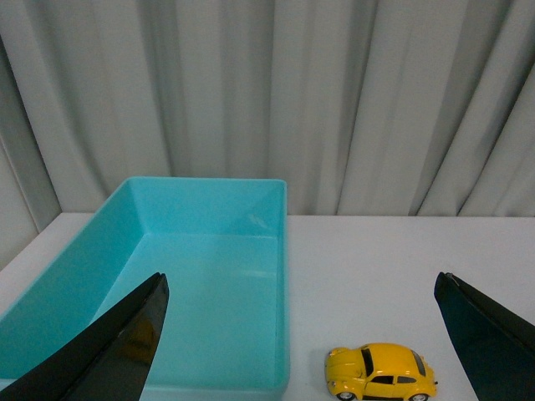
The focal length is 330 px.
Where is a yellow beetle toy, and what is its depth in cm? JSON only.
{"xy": [380, 373], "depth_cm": 30.5}
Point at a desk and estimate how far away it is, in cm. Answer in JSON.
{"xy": [401, 260], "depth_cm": 51.0}
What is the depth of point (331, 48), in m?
0.445
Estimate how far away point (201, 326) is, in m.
0.394
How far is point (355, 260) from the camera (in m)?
0.510
